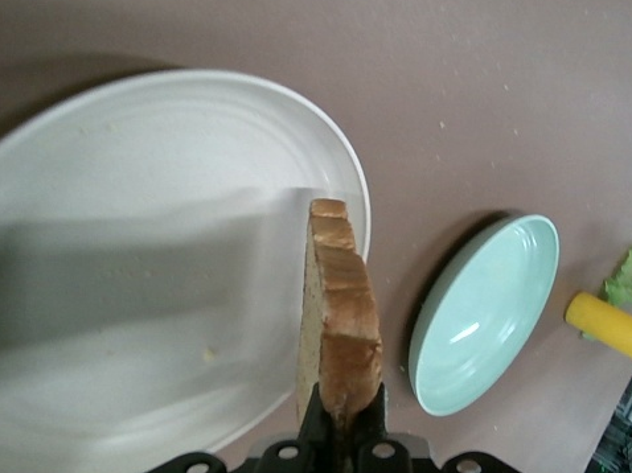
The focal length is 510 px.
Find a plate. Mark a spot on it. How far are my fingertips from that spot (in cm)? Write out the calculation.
Where the fingertips would meet: at (347, 411), depth ≈ 16.4 cm
Plate: at (483, 308), depth ≈ 49.7 cm
Ahead = object depth − fingertip depth = 49.7 − 16.4 = 33.3 cm
Right of the fingertips ≈ 11.1 cm
Down from the fingertips ≈ 2.5 cm
Straight-line distance = √(ahead² + right² + down²) = √(33.3² + 11.1² + 2.5²) = 35.2 cm
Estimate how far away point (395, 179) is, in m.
0.34
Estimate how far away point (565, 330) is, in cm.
75.0
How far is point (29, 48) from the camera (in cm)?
17.4
